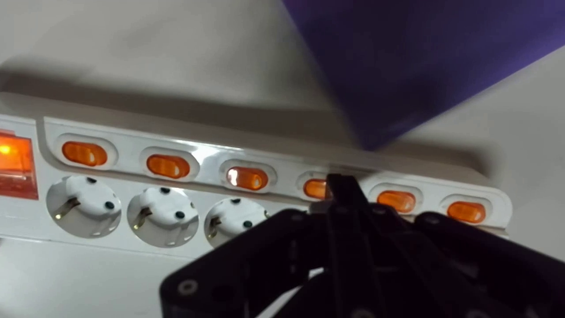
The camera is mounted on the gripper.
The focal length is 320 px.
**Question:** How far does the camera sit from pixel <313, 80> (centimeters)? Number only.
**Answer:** 19.2

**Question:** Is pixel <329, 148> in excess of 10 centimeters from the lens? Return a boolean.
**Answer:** true

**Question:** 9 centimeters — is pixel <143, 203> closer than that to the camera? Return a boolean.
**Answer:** false

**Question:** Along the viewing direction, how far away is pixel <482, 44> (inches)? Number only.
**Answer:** 7.3

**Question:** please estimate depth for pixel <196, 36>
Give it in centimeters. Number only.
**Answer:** 18.1

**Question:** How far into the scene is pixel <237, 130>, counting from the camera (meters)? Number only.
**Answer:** 0.196

